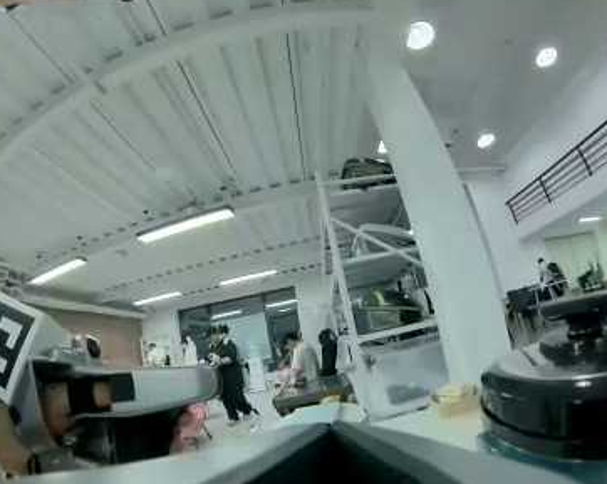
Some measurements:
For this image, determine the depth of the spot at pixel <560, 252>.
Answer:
About 507 cm.
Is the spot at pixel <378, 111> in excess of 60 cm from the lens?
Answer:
Yes.
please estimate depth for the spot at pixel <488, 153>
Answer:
About 630 cm.
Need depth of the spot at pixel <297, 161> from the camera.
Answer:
About 279 cm.
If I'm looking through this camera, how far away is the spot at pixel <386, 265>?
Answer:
About 159 cm.
